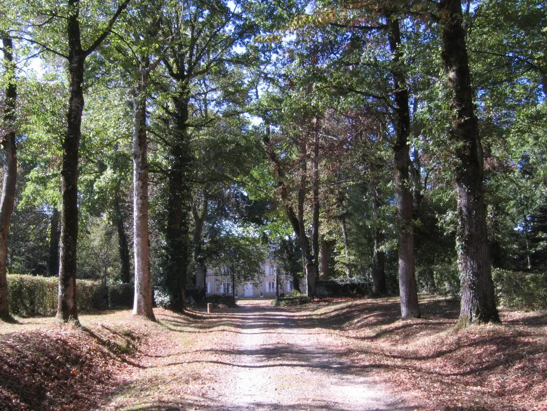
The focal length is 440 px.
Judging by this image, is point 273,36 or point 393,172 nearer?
point 273,36

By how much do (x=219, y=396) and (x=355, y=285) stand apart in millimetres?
21877

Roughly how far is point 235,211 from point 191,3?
1928cm

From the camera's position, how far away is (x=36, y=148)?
15750mm

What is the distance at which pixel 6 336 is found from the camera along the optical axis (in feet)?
23.5

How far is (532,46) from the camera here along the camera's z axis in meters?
10.9

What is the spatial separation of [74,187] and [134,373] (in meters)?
4.48

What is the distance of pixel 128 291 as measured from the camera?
80.9 feet

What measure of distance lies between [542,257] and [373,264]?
10.6 metres

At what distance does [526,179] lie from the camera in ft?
85.4

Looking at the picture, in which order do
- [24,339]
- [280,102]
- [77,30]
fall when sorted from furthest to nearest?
[280,102] > [77,30] > [24,339]

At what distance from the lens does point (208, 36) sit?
18987 millimetres

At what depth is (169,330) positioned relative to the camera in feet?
47.0

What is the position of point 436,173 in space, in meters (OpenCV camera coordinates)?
(5.30, -1.03, 14.34)

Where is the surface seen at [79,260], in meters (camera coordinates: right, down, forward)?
(-16.05, 4.53, 36.19)

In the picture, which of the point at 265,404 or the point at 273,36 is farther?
the point at 273,36

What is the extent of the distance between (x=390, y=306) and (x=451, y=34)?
439 inches

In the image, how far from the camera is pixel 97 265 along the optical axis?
36.3 m

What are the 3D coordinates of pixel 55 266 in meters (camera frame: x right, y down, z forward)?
(-14.95, 4.20, 30.07)

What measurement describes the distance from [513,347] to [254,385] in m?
4.70

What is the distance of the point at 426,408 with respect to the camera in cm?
580

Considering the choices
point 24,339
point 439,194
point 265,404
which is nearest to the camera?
point 265,404

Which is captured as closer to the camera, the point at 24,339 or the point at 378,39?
the point at 24,339
